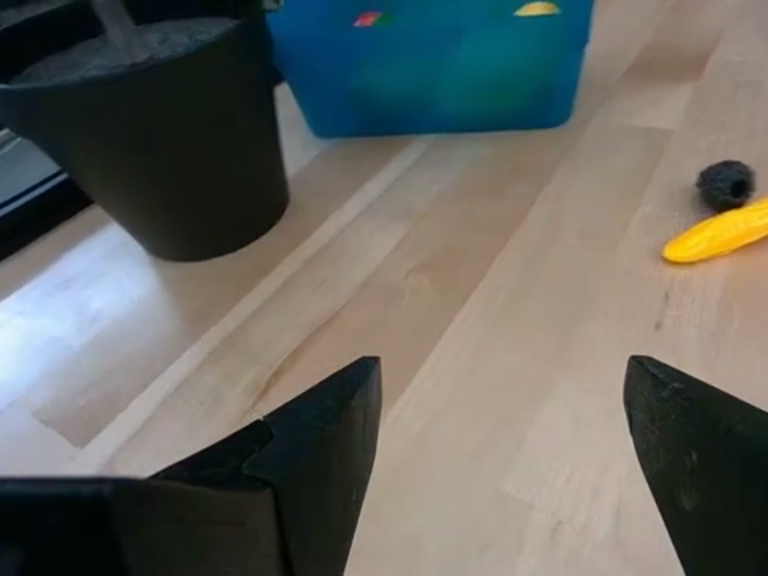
Gripper direction (vertical, image) to get away from the small dark ball: down.
The small dark ball is out of line with the gripper, and to fix that it must be moved in the image to the left.
Direction to move the gripper sideways, toward the small yellow fruit located at 735,229: right.
